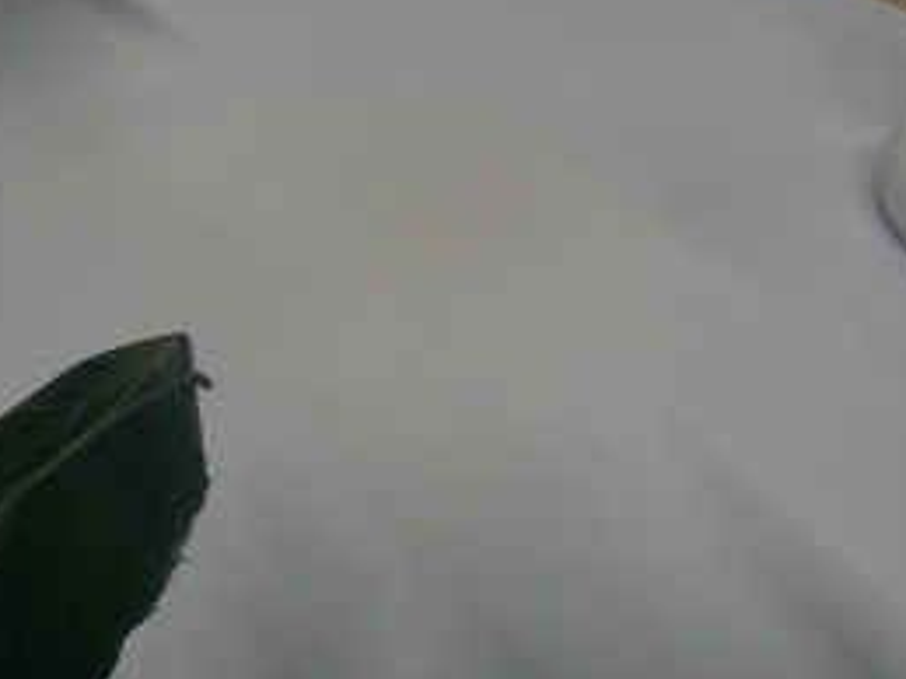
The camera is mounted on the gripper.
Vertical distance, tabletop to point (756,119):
0.0 centimetres.
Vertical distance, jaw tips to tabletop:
5.9 centimetres.
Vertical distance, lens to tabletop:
14.0 centimetres.
